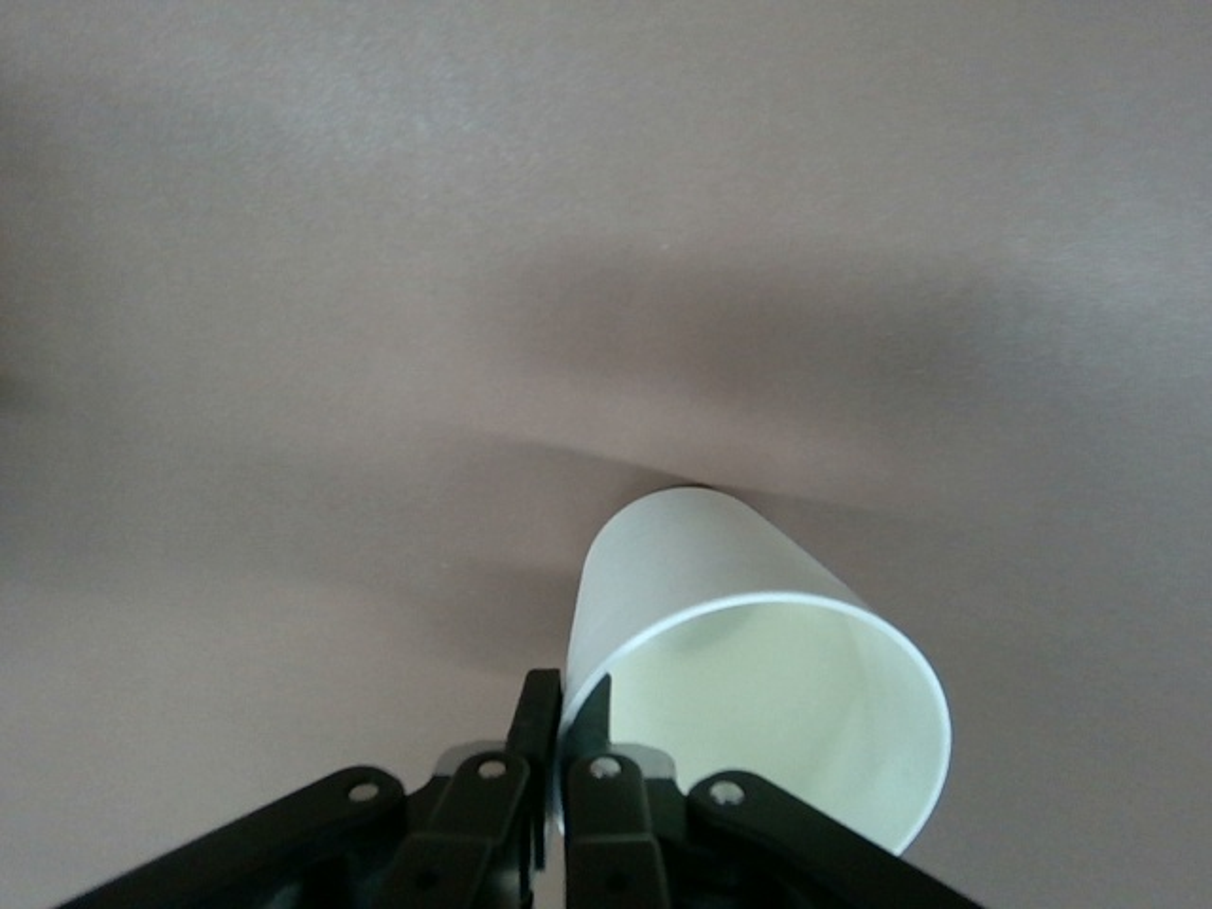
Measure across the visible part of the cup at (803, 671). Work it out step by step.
Actual size ≈ 7.6 cm
Opposite edges: (578, 603), (948, 715)
Size in pixels = √((948 - 578)² + (715 - 603)²) = 387 px
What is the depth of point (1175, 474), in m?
0.204
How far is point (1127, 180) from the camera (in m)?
0.181
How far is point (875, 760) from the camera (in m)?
0.152
